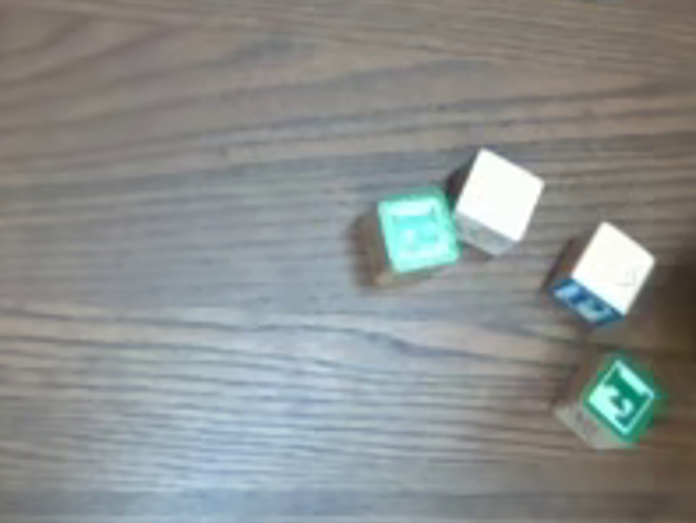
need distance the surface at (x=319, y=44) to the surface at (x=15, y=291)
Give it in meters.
Somewhere around 0.165 meters.
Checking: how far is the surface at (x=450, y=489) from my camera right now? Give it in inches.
Estimated at 18.7 inches.
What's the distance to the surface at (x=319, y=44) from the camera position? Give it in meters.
It's roughly 0.507 meters from the lens.
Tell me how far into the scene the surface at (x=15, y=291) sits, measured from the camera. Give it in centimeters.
About 45.4 centimeters from the camera.
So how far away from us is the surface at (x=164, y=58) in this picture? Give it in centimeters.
Somewhere near 48.9 centimeters.
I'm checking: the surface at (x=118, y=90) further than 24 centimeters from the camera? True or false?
True.
